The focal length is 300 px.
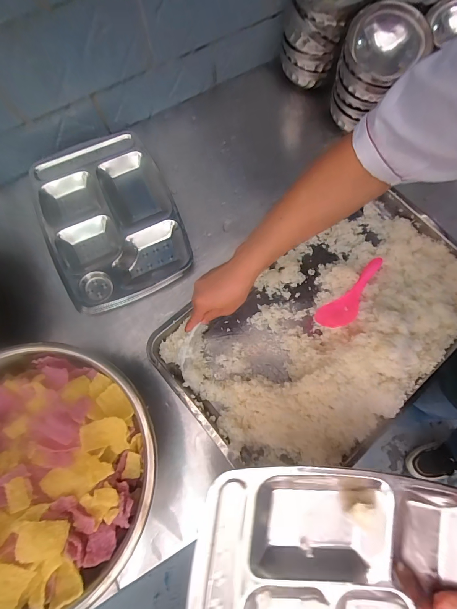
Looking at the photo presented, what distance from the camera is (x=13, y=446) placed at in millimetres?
413

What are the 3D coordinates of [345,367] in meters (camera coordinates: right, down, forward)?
(0.199, 0.107, 0.510)

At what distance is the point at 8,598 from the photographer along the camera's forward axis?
367mm

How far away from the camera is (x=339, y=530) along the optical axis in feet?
1.21

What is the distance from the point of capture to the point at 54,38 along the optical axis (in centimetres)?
49.2

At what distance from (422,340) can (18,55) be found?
2.740 feet

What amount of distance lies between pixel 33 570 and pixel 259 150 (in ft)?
2.76

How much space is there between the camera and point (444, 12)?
571 millimetres

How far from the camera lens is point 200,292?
44.8cm

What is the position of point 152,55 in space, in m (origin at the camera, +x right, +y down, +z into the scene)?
(-0.150, -0.493, 0.597)

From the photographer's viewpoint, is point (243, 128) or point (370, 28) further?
point (243, 128)

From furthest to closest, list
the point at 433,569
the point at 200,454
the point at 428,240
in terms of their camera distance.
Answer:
the point at 428,240 → the point at 200,454 → the point at 433,569

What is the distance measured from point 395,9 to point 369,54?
0.07 meters

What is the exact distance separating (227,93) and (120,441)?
31.17 inches

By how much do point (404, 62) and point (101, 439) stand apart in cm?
81.5

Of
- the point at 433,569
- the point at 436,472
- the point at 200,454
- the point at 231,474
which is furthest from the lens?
the point at 436,472

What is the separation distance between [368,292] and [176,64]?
0.61 metres

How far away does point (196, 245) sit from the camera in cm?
64.1

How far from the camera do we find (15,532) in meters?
0.36

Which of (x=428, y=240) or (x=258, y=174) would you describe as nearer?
(x=428, y=240)

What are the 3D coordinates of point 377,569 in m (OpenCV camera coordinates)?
(0.177, 0.314, 0.357)

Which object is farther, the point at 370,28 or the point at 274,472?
the point at 370,28

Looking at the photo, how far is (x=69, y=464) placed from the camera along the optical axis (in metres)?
0.41
